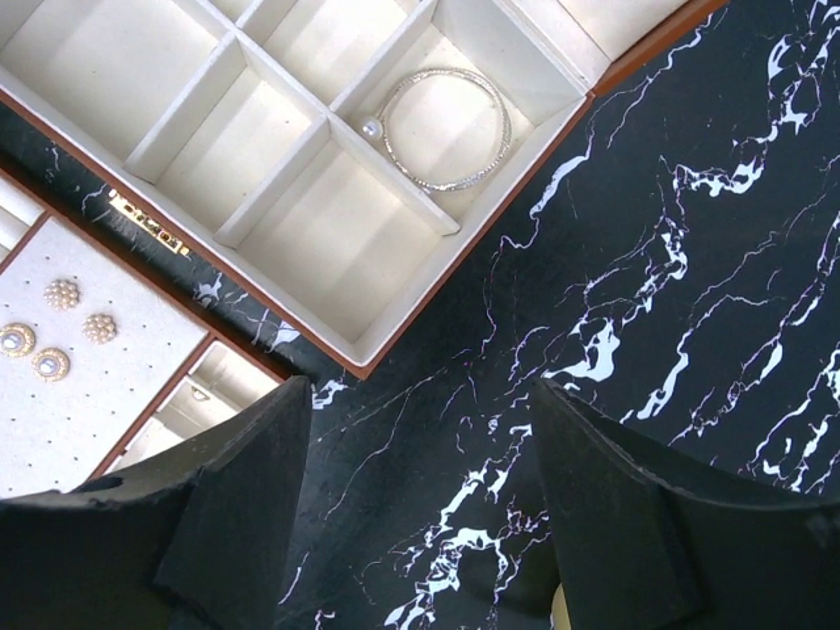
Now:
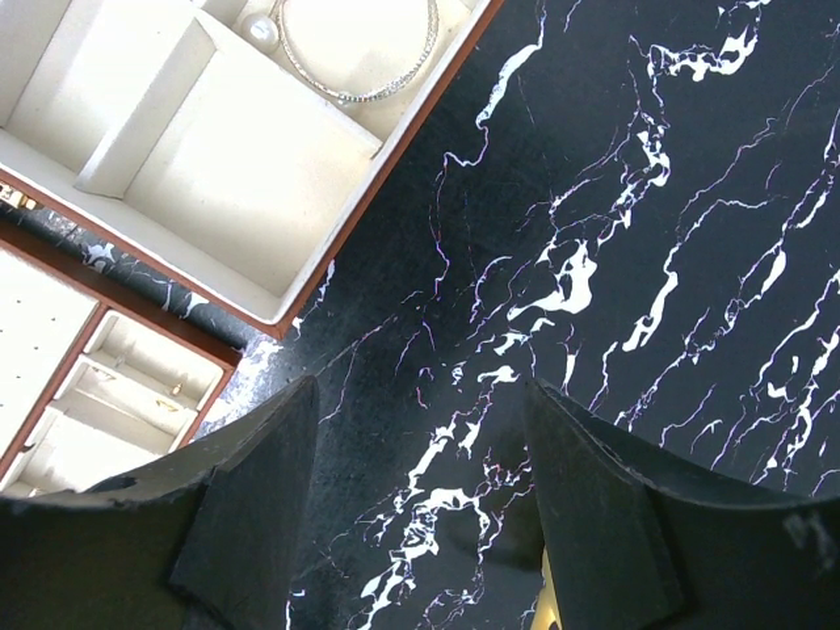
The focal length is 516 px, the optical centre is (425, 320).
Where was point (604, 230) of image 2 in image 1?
[628, 312]
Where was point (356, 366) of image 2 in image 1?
[407, 410]
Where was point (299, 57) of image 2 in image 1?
[396, 152]
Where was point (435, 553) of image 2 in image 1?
[455, 589]
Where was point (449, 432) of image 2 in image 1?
[480, 476]
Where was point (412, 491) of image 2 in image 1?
[442, 528]
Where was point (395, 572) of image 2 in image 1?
[418, 604]
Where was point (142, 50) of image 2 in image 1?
[272, 134]
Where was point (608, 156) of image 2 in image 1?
[636, 251]
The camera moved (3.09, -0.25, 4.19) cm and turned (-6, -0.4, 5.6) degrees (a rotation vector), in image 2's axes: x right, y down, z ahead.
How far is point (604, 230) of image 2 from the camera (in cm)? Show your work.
Same point in image 1: (628, 312)
Lens distortion: small
With the camera's turn undone = (628, 312) rotated by (6, 0.4, -5.6) degrees = (630, 237)
Shift in x = 630 - 604 = 26 px
Pixels from centre = 630 - 425 = 205 px
Depth = (focal length * move right - pixels from centre * move ahead) / shift = (516 * 3.09 - 205 * 4.19) / 26 = (1594.44 - 858.95) / 26 = 735.49 / 26 = 28.3 cm
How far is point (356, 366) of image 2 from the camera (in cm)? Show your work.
Same point in image 1: (407, 410)
Lens distortion: small
With the camera's turn undone = (407, 410) rotated by (6, 0.4, -5.6) degrees = (417, 356)
Shift in x = 417 - 356 = 61 px
Pixels from centre = 417 - 425 = -8 px
Depth = (focal length * move right - pixels from centre * move ahead) / shift = (516 * 3.09 - (-8) * 4.19) / 61 = (1594.44 - (-33.52)) / 61 = 1627.96 / 61 = 26.7 cm
